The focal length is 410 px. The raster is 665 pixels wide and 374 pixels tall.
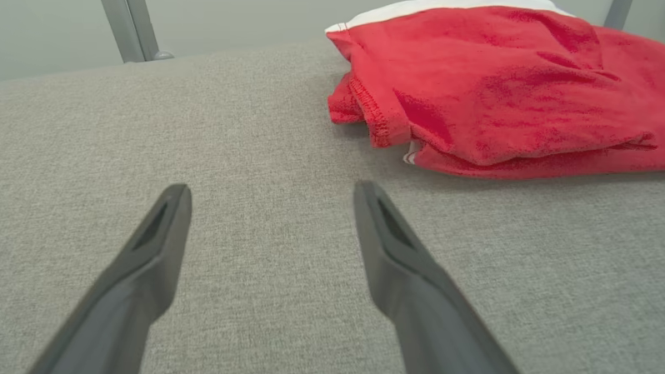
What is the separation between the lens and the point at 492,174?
0.234m

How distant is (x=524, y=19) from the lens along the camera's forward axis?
0.280 metres

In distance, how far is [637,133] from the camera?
225mm

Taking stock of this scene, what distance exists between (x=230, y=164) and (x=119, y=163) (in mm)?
76

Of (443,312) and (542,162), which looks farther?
(542,162)

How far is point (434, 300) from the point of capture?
2.99 inches

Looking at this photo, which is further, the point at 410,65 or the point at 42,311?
the point at 410,65

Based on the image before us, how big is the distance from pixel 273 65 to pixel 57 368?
12.79 inches

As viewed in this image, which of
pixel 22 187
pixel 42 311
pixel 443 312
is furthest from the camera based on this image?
pixel 22 187

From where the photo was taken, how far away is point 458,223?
21.7 cm

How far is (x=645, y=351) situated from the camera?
175mm

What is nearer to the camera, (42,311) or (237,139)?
(42,311)

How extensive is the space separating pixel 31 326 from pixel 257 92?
217mm

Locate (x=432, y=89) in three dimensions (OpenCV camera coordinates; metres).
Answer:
(0.051, -0.051, 0.224)

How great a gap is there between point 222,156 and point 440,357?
8.38 inches

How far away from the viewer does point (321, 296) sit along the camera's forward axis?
190mm

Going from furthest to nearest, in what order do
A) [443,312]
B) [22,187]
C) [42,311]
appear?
[22,187]
[42,311]
[443,312]

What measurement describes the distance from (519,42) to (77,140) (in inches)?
11.88

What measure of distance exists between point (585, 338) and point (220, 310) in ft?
0.479

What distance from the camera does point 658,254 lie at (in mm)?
203

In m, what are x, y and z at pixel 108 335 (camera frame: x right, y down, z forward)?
(-0.036, 0.024, 0.062)

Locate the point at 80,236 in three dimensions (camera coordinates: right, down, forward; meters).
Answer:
(-0.138, 0.029, 0.207)

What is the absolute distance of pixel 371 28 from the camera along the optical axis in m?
0.283
